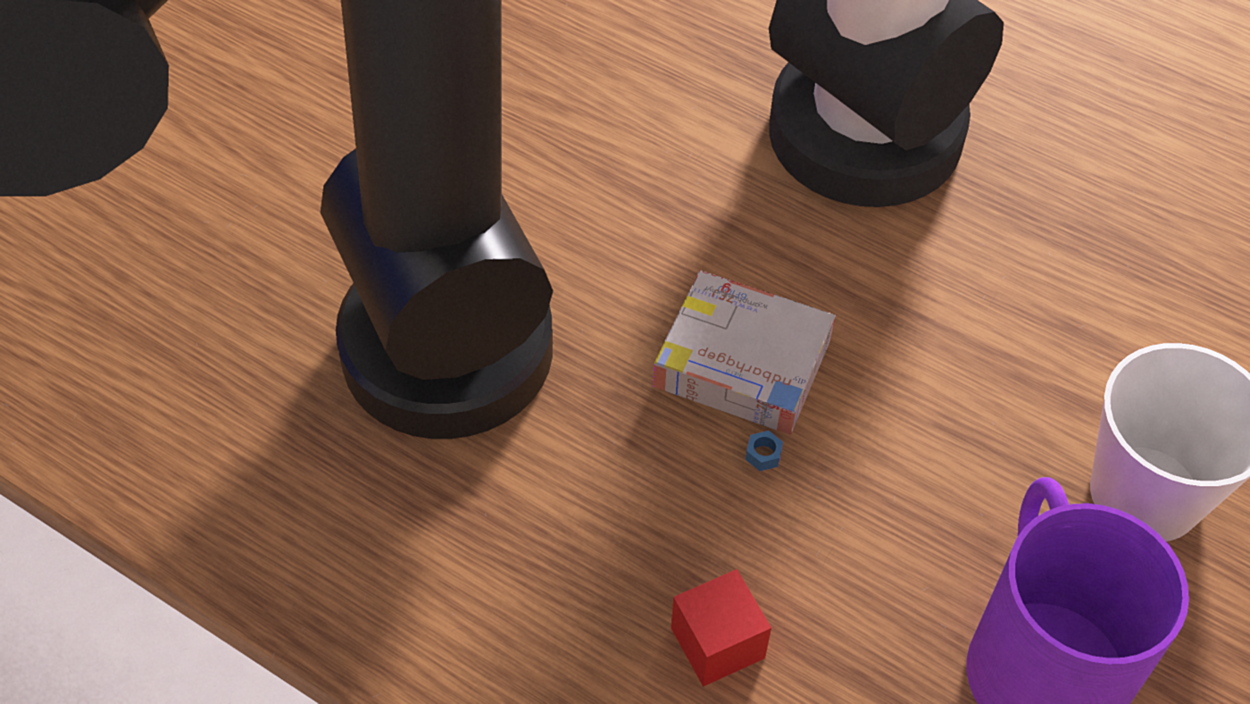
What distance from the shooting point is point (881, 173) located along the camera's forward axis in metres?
1.022

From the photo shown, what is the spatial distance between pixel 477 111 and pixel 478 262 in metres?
0.092

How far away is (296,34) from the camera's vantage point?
1132 mm

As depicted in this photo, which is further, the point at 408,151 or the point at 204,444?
the point at 204,444

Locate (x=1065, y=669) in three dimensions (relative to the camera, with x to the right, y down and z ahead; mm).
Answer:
(208, 150, 767)

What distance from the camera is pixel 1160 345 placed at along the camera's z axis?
2.904 ft

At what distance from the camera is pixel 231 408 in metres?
0.954

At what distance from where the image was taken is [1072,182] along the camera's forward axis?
3.493 ft

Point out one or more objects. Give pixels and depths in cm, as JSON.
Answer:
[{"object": "cup", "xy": [1173, 432], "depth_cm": 92.8}, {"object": "block", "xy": [720, 627], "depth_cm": 83.7}]

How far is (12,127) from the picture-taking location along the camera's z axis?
602 mm

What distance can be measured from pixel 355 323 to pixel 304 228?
11.6 centimetres

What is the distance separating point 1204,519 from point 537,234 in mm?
435

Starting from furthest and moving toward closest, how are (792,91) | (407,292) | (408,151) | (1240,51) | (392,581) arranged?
(1240,51) > (792,91) > (392,581) > (407,292) > (408,151)

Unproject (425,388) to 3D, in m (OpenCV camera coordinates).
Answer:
(-0.113, 0.021, 0.922)

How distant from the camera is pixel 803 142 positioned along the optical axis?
103.4 cm

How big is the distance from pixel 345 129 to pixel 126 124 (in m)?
0.461

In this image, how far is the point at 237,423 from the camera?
948 mm

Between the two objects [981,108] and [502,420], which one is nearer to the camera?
[502,420]
